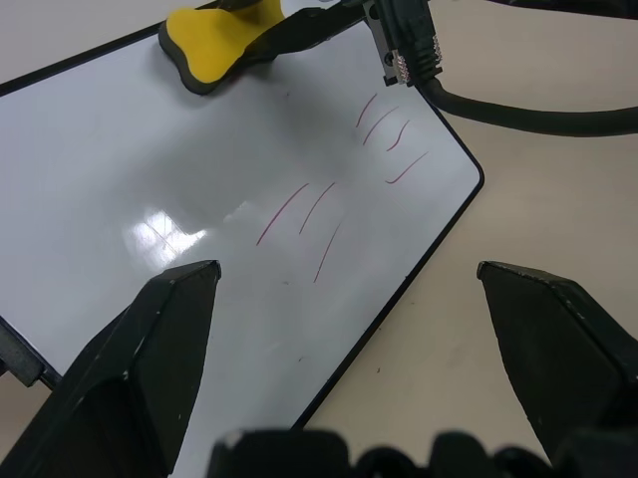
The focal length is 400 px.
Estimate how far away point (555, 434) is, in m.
0.07
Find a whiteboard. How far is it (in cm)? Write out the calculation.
Pixel: (150, 149)
Edge pixels: (68, 70), (366, 337)
Size in pixels = √((366 − 68)² + (337 − 70)²) = 400 px
True size ≈ 21.0 cm
Depth = focal length × true size ÷ size in pixels = 400 × 21.0 ÷ 400 = 21.0 cm
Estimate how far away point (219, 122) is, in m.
0.22
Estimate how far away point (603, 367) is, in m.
0.06
